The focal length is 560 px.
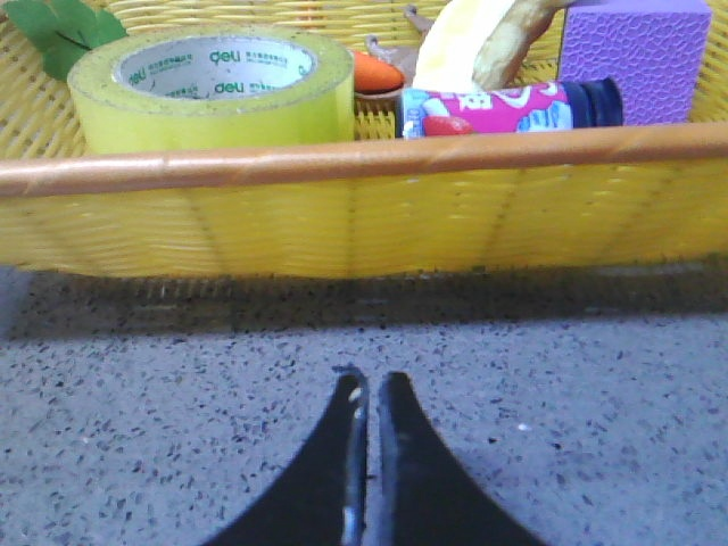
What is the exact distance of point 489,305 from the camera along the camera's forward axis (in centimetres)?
19.8

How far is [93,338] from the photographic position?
0.609ft

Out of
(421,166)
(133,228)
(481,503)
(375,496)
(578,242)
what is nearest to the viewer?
(481,503)

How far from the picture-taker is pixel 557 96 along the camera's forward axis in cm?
20.2

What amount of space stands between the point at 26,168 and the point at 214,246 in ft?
0.175

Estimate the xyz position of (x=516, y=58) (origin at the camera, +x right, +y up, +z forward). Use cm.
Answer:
(7.3, 10.0, 27.6)

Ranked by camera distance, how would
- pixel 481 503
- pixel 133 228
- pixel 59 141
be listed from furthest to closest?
pixel 59 141, pixel 133 228, pixel 481 503

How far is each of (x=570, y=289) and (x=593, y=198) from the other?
0.057 m

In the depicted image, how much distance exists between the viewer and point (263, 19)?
1.194ft

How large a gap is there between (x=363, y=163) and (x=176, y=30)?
0.569 ft

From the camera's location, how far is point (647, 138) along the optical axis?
0.451 feet

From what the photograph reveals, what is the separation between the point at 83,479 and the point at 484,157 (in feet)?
0.433

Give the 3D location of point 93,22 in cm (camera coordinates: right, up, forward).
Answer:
(-14.4, 12.5, 29.5)

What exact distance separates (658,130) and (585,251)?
0.190 feet

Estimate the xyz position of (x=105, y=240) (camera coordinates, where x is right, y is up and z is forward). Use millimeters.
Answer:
(-78, 6, 165)

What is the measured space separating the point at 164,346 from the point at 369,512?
107 mm

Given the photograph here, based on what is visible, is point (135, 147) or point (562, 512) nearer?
point (562, 512)

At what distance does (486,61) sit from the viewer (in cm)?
26.8

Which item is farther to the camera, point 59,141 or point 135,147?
point 59,141

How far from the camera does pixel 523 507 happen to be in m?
0.141

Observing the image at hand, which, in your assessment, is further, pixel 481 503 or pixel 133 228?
pixel 133 228

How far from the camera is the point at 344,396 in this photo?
0.101 meters

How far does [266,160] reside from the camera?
135 millimetres
